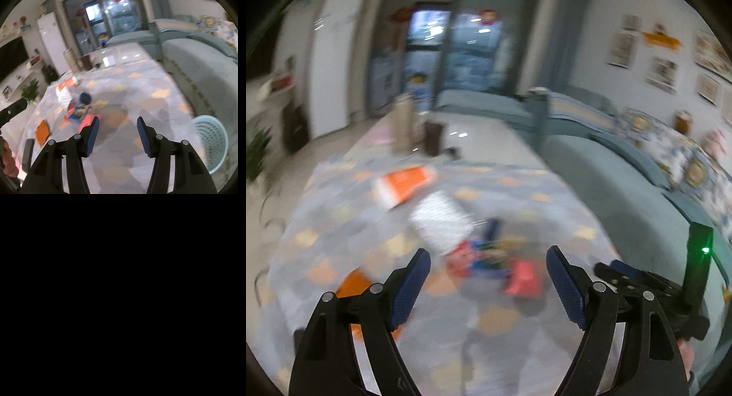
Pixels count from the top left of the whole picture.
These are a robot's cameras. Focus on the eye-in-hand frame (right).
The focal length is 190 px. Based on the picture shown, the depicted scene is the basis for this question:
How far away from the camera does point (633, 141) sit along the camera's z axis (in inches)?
38.88

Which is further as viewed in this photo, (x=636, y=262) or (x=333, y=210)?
(x=636, y=262)

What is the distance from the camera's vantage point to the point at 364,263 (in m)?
0.226

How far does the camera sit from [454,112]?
42.96 inches

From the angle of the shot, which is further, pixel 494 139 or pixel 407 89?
pixel 407 89

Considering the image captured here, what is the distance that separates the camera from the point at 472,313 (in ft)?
0.706

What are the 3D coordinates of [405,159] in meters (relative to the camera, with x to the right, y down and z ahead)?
(-0.239, -0.120, 0.481)

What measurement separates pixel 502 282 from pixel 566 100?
4.021ft

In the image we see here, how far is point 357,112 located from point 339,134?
19.40 inches

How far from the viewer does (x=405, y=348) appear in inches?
6.05

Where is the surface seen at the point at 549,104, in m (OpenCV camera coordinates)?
(0.393, -0.637, 1.053)

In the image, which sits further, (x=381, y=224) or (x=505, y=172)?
(x=505, y=172)

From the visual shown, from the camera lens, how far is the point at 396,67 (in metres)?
2.534

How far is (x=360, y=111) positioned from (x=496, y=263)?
256.3cm

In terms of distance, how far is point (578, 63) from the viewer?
1.765 meters

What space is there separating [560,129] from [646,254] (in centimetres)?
93.4

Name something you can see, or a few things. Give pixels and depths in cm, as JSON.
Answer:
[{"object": "teal sofa", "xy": [620, 189], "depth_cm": 64.3}]

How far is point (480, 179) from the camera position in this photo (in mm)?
472
